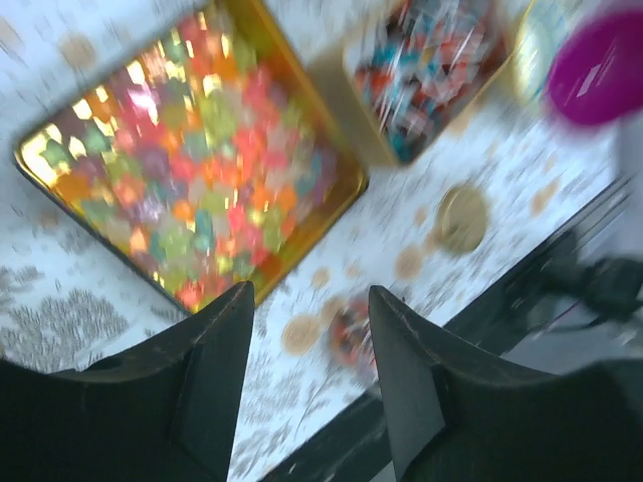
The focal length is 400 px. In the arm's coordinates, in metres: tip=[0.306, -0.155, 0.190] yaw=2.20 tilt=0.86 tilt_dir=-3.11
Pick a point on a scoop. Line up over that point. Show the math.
Scoop: pixel (595, 79)
Where the gripper would land: (188, 231)
Offset right in the picture ≈ 0.191 m
Offset up in the picture ≈ 0.097 m
Picture right, in the arm's axes = (cos(yaw), sin(yaw)) = (cos(2.20), sin(2.20)) = (-0.589, 0.808)
Picture up, in the arm's axes = (-sin(yaw), cos(yaw)) = (-0.808, -0.589)
Move = offset right × picture right + offset up × picture up = 0.191 × (-0.589, 0.808) + 0.097 × (-0.808, -0.589) = (-0.191, 0.097) m
Target = tip + move = (0.306, -0.155) + (-0.191, 0.097) = (0.115, -0.058) m
Distance to move = √((-0.191)² + 0.097²) = 0.214 m
Lined up already (within 0.02 m)? 0.214 ≥ 0.02, so no
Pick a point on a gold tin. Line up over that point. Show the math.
Gold tin: pixel (251, 17)
Where the gripper would land: (188, 231)
Offset right in the picture ≈ 0.044 m
Offset up in the picture ≈ 0.144 m
Picture right, in the arm's axes = (cos(yaw), sin(yaw)) = (cos(2.20), sin(2.20)) = (-0.589, 0.808)
Picture up, in the arm's axes = (-sin(yaw), cos(yaw)) = (-0.808, -0.589)
Move = offset right × picture right + offset up × picture up = 0.044 × (-0.589, 0.808) + 0.144 × (-0.808, -0.589) = (-0.142, -0.049) m
Target = tip + move = (0.306, -0.155) + (-0.142, -0.049) = (0.164, -0.204) m
Distance to move = √((-0.142)² + (-0.049)²) = 0.150 m
Lined up already (within 0.02 m)? 0.150 ≥ 0.02, so no
